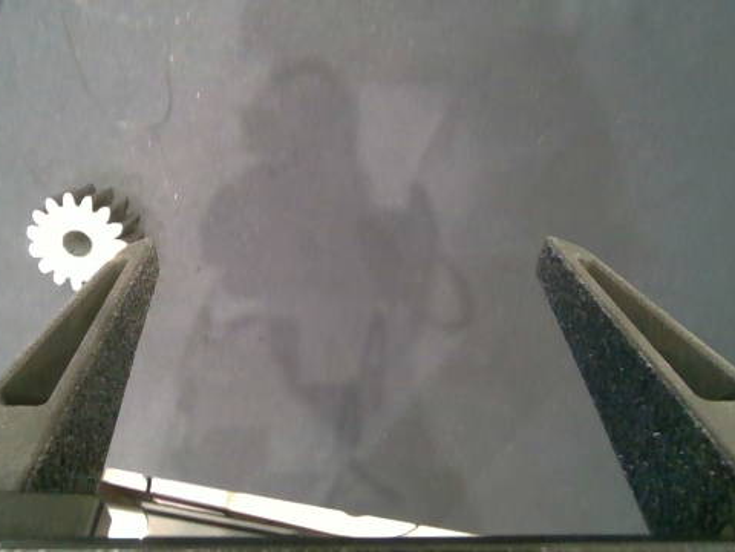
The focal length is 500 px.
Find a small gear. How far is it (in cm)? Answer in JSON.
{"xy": [86, 227], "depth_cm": 24.9}
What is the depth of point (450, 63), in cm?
25.2
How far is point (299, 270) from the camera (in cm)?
29.0
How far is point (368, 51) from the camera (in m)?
0.250
